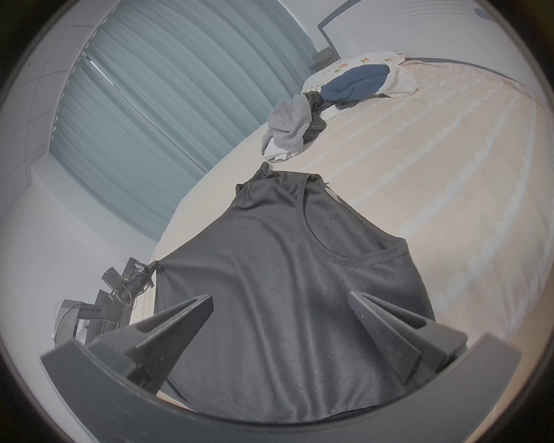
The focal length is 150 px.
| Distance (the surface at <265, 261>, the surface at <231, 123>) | 152.5 centimeters. |
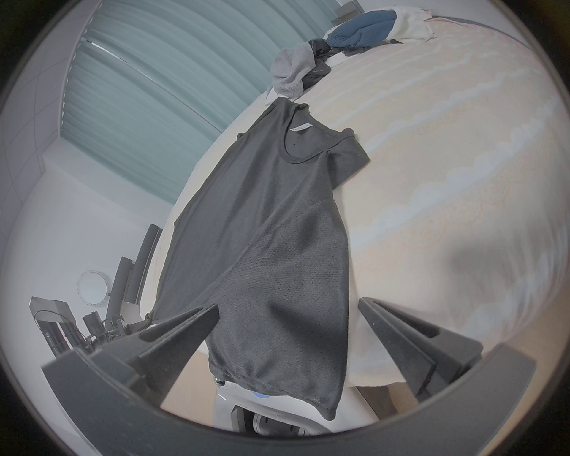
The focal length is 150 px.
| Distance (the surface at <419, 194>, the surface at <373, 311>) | 7.7 centimeters. |
